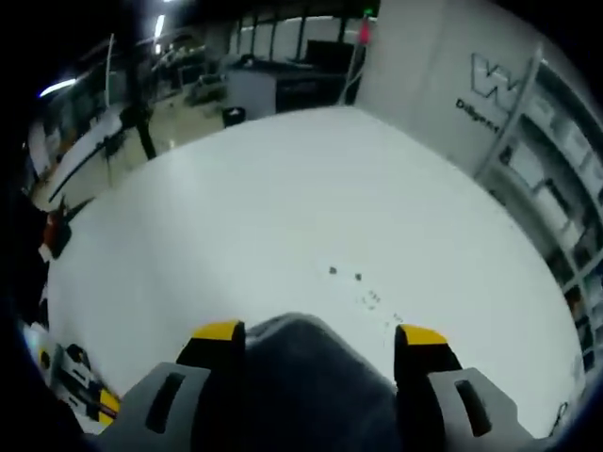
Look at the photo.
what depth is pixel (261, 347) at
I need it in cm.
17.1 cm
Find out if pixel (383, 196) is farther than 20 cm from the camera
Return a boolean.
true
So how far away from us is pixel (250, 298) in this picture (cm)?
20.8 cm
